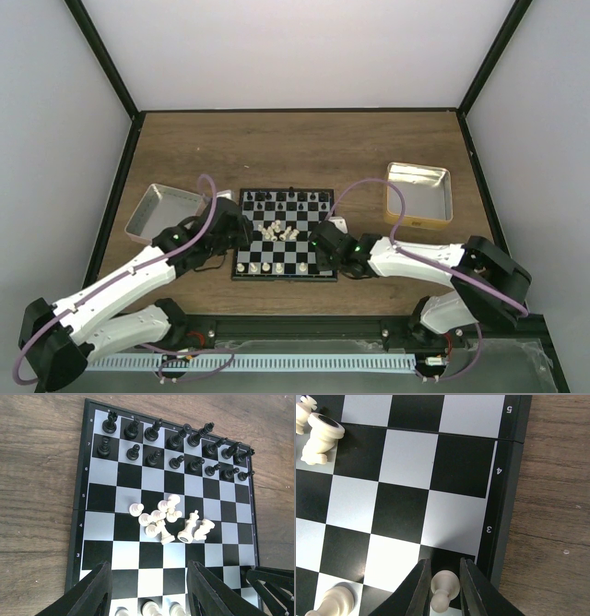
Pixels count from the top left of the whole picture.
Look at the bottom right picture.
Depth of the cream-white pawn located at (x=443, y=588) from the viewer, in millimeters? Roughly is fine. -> 89 millimeters
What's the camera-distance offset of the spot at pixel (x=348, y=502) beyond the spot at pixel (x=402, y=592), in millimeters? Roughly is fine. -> 50 millimeters
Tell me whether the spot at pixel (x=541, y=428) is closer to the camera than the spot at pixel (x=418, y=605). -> no
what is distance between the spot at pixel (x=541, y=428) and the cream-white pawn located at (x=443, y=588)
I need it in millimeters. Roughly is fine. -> 108 millimeters
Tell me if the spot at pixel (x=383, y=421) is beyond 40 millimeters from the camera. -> yes
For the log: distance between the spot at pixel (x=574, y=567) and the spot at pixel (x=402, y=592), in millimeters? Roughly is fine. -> 102 millimeters
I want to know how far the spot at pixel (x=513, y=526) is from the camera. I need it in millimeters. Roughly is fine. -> 110 millimeters
